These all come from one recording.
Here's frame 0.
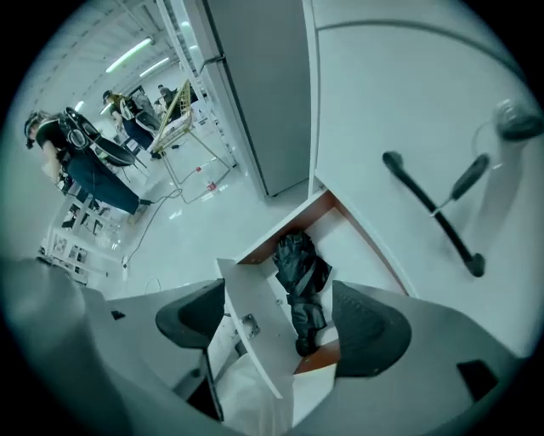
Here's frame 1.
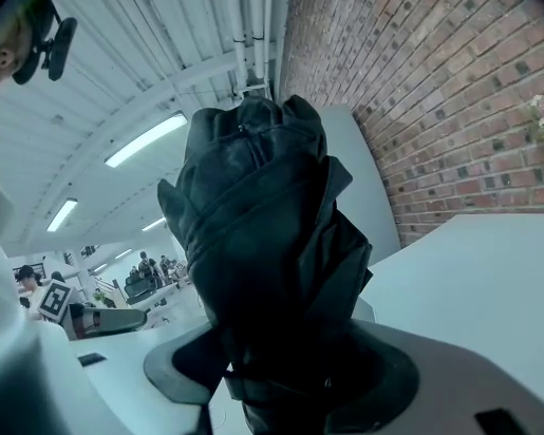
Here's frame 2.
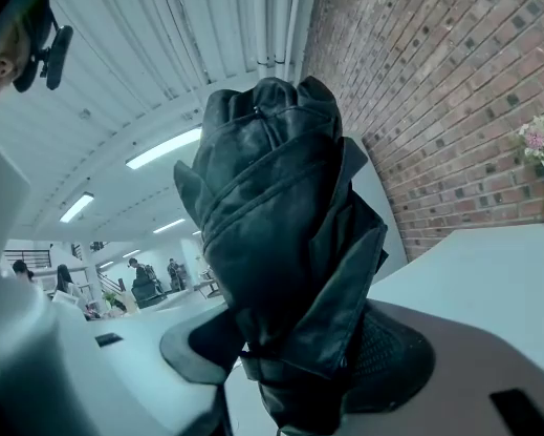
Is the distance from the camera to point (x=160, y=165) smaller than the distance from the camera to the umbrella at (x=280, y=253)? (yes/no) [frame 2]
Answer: No
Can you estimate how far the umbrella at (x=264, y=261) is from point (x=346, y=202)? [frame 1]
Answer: 829 mm
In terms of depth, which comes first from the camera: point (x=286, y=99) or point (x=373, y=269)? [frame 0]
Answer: Point (x=373, y=269)
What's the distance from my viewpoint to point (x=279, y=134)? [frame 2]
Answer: 67 mm
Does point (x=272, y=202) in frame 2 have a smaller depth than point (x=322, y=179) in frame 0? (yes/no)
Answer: Yes
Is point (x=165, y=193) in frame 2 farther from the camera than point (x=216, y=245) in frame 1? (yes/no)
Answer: Yes
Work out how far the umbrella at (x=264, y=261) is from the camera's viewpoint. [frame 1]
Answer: 70 mm
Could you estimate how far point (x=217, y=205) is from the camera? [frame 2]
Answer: 69 mm
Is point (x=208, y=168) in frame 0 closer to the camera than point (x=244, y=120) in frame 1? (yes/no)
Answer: No
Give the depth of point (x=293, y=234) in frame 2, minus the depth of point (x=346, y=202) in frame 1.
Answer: -728 mm
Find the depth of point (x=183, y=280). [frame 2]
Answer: 5289 mm
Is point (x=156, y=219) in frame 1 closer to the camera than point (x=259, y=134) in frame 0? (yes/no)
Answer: No
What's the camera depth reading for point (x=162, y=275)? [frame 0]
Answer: 667 mm
